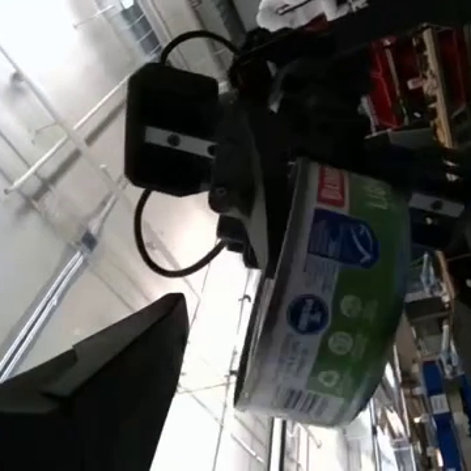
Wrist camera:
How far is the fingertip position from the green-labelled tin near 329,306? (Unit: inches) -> around 0.1in
